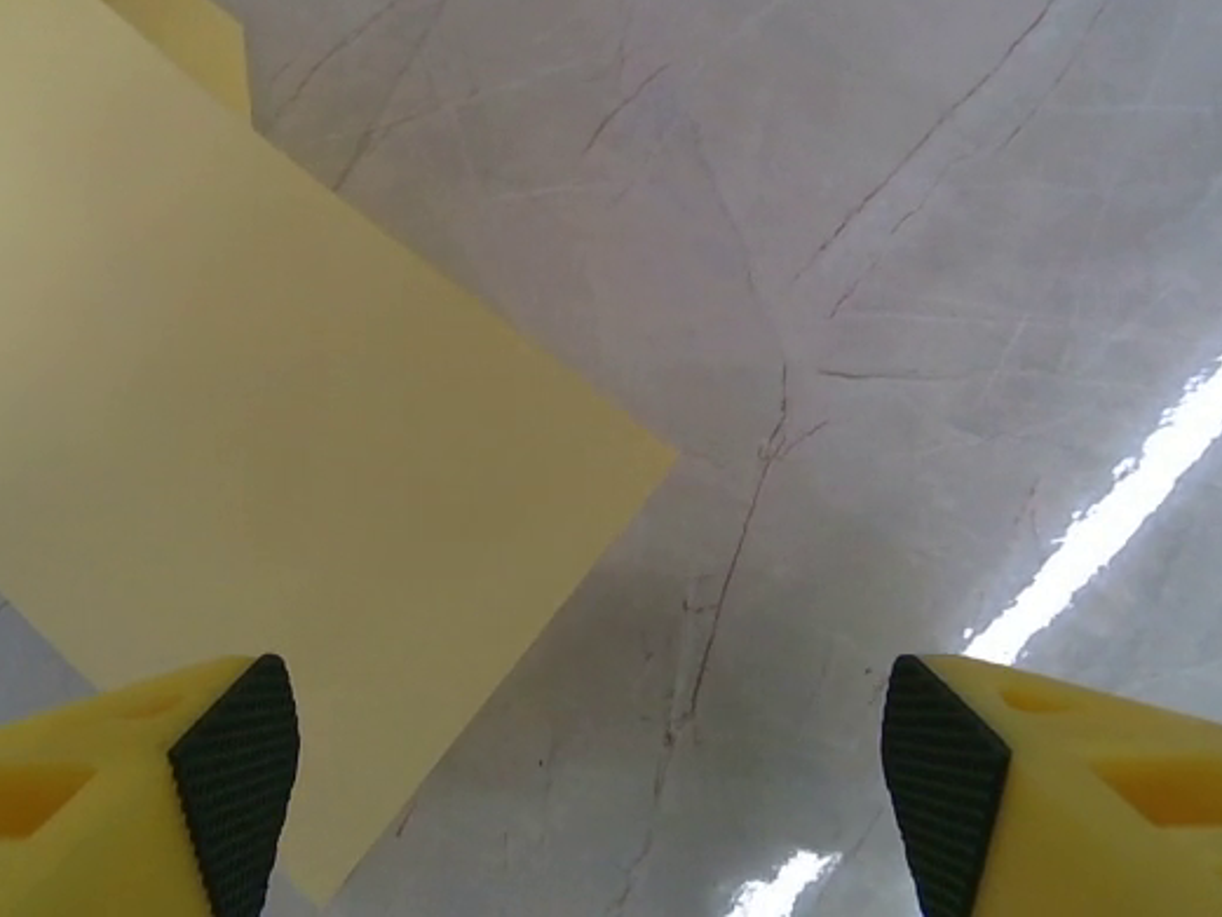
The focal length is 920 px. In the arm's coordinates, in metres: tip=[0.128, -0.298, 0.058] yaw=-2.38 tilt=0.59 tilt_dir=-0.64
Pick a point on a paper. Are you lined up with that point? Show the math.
Paper: at (207, 423)
Spot straight below the gripper: (617, 632)
Error right in the image: about -0.049 m
Error up in the image: about 0.030 m
Image right, in the arm's axes = (cos(yaw), sin(yaw)) = (cos(-2.38), sin(-2.38)) = (-0.724, -0.690)
Image up, in the arm's axes = (-sin(yaw), cos(yaw)) = (0.690, -0.724)
Move = error right * image right + error up * image up = -0.049 * (-0.724, -0.690) + 0.030 * (0.690, -0.724) = (0.056, 0.012) m
Target = tip + move = (0.128, -0.298) + (0.056, 0.012) = (0.184, -0.286) m
Length of the move = sqrt(0.056^2 + 0.012^2) = 0.057 m
Lined up (within 0.02 m)? 0.057 >= 0.02, so no
